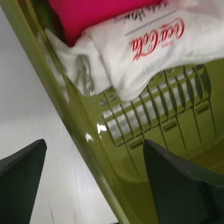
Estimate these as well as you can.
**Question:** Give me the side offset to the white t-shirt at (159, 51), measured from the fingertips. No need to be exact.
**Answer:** right by 64 millimeters

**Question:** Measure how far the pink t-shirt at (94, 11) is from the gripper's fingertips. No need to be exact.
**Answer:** about 118 millimeters

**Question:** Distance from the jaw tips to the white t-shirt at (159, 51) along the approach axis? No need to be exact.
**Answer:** about 93 millimeters

